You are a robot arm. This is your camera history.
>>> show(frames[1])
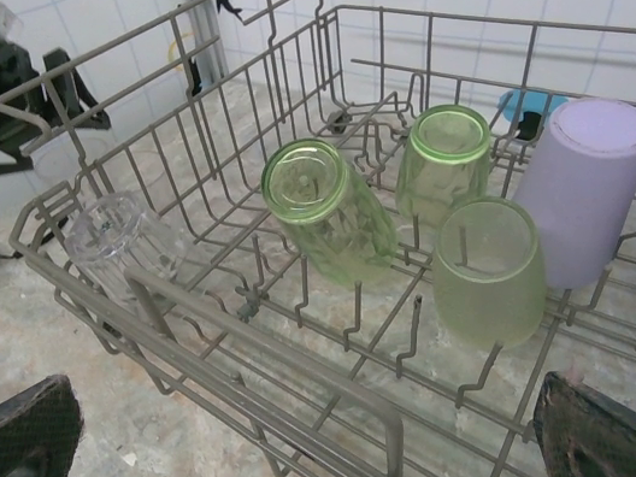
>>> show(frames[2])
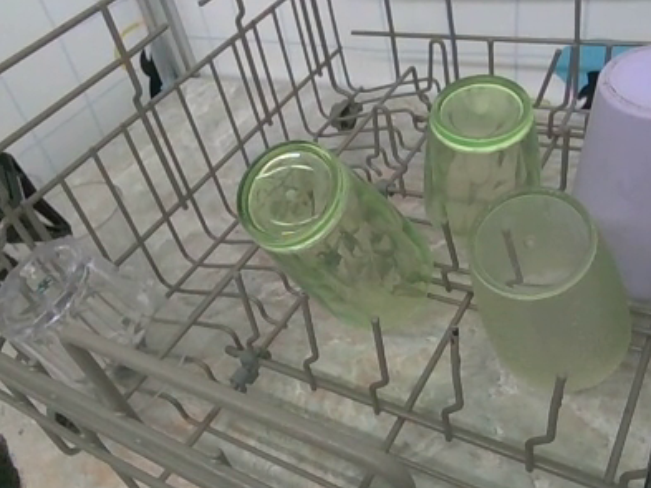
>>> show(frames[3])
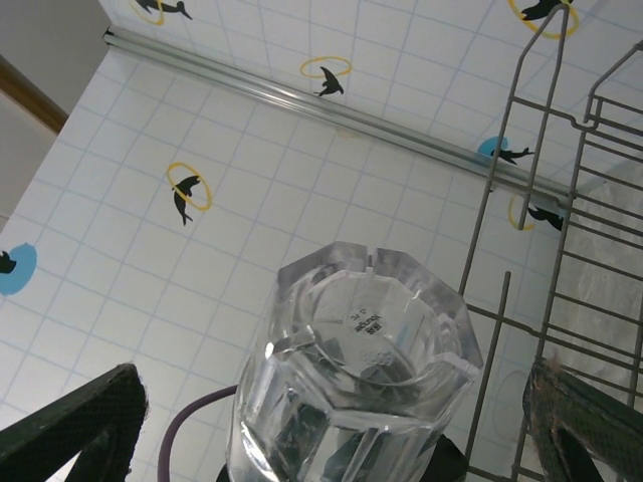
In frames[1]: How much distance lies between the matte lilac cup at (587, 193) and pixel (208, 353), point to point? 30 cm
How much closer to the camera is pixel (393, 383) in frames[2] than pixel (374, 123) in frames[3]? 32 cm
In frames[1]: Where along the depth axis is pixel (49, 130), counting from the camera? 35 cm
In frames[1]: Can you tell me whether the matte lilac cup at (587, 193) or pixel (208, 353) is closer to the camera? The matte lilac cup at (587, 193)
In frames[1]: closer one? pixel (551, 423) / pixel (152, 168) Pixel (551, 423)
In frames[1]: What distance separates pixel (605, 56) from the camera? 53 cm
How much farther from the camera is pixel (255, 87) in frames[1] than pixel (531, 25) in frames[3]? 36 cm
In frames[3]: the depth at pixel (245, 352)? 67 cm
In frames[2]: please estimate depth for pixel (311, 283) 36 cm
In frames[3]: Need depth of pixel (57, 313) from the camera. 68 cm
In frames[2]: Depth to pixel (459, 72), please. 71 cm
